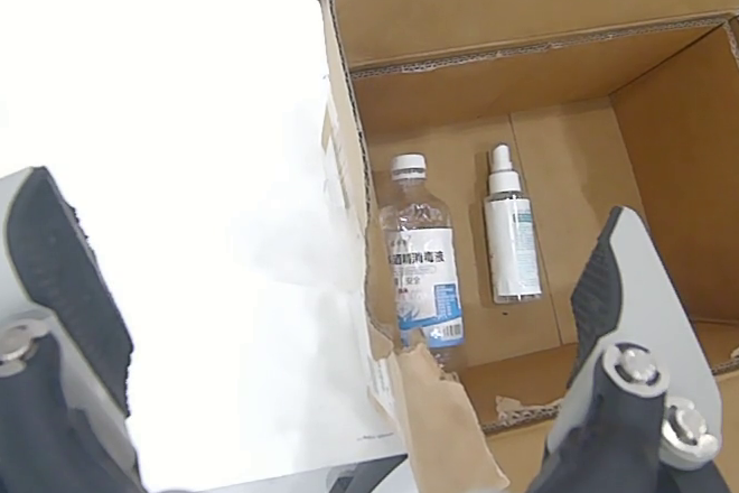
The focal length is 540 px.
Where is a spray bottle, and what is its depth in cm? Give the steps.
Position in the image: (511, 247)
Edges: (501, 143), (518, 301)
Size in the image = √((518 - 501)² + (301 - 143)²) = 159 px
Actual size ≈ 14.0 cm
Depth = focal length · actual size / size in the image = 540 · 14.0 / 159 = 47.5 cm
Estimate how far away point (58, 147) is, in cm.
47.7
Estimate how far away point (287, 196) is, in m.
0.488
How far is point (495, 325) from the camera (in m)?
0.475
